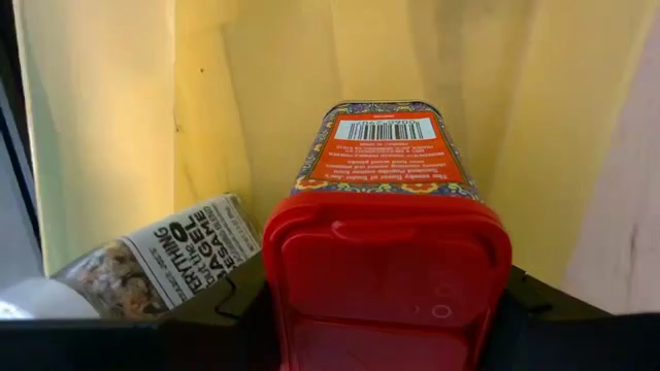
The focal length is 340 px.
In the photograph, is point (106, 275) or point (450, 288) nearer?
point (450, 288)

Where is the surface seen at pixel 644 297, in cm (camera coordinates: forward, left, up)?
(14.5, -13.7, -4.8)

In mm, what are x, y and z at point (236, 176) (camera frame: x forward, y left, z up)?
(182, 52, 7)

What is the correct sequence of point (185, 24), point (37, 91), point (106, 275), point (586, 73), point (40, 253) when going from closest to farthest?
point (106, 275)
point (586, 73)
point (185, 24)
point (37, 91)
point (40, 253)

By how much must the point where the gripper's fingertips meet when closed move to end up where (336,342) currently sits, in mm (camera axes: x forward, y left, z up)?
(-39, 9, -14)

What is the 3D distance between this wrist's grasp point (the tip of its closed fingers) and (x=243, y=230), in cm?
8.1

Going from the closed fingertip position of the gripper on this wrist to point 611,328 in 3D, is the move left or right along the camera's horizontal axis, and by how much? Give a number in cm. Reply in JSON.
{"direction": "right", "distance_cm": 2.6}

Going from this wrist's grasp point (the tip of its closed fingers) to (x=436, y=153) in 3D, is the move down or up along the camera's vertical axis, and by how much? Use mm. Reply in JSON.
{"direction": "up", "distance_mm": 28}

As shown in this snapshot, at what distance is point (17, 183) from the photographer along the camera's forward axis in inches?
8.21

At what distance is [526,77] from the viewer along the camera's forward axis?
138 mm

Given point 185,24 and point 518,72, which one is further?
point 185,24

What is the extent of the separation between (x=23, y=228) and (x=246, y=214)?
167 mm

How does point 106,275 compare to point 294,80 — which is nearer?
point 106,275

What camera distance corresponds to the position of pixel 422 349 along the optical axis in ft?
0.226

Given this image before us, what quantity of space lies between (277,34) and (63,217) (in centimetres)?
18.6

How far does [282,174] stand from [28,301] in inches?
4.32

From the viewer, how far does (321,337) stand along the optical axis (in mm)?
71

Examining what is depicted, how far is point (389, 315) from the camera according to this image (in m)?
0.066

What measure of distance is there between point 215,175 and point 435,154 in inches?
5.38

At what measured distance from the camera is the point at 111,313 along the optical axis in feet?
0.318

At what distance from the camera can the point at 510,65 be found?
0.453ft

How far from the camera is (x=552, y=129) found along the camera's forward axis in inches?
5.50

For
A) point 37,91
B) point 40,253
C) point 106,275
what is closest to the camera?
point 106,275

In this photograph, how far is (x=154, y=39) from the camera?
0.175m

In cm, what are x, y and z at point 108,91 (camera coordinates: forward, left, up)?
(18.9, 12.8, 5.6)

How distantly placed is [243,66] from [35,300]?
125 mm
